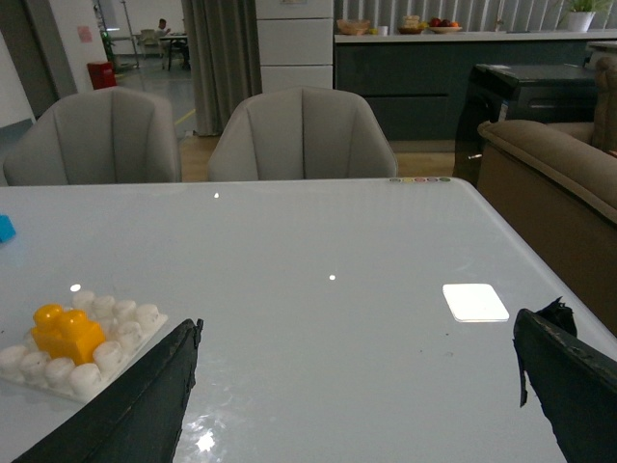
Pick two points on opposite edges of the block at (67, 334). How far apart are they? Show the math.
True size ≈ 5.0 cm
Edges: (62, 357), (75, 308)
Apparent size = √((75 − 62)² + (357 − 308)²) = 51 px
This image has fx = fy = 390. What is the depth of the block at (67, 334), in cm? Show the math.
Distance = focal length × true size / apparent size = 390 × 5.0 / 51 = 38.2 cm
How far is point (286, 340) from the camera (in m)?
0.45
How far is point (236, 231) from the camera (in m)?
0.69
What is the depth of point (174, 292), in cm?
53.8
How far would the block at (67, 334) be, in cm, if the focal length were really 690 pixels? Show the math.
Distance = focal length × true size / apparent size = 690 × 5.0 / 51 = 67.6 cm
